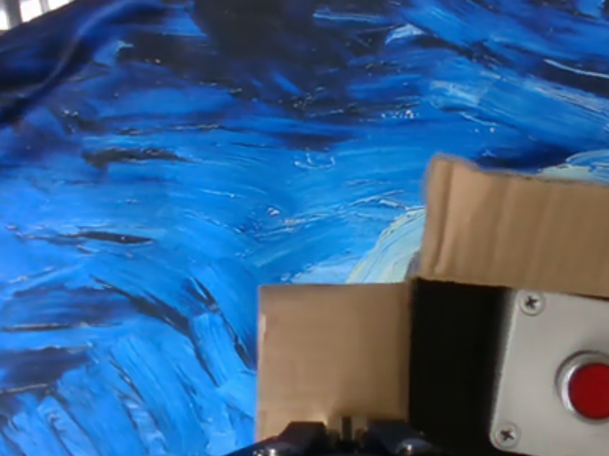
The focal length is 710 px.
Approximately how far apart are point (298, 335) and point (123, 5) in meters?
0.247

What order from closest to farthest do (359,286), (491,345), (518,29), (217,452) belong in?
(359,286)
(491,345)
(518,29)
(217,452)

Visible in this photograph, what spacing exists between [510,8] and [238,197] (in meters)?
0.185

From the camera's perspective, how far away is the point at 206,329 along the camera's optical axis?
1.365 ft

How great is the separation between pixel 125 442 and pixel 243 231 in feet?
0.464

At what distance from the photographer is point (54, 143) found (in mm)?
428

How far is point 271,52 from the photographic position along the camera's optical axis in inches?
16.11

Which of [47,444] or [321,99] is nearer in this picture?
[321,99]

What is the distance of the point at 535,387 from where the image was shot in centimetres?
30.3

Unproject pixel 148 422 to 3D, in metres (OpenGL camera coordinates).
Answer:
(-0.090, -0.113, -0.422)

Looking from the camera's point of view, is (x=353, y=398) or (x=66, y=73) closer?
(x=353, y=398)

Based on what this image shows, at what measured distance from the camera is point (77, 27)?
1.371 ft

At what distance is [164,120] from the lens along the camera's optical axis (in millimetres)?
419

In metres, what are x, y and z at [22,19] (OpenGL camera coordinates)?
(-0.164, 0.122, -0.433)

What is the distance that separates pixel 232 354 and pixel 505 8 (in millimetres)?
248

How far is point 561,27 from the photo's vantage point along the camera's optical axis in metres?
0.384

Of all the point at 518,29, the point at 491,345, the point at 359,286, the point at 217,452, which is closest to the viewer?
the point at 359,286

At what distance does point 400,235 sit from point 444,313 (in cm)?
5.0

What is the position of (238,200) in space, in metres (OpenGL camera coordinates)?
(-0.038, 0.016, -0.412)

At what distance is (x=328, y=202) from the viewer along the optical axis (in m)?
0.405

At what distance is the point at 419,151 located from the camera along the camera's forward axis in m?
0.397

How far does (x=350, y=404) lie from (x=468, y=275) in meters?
0.065

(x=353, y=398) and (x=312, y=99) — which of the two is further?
(x=312, y=99)
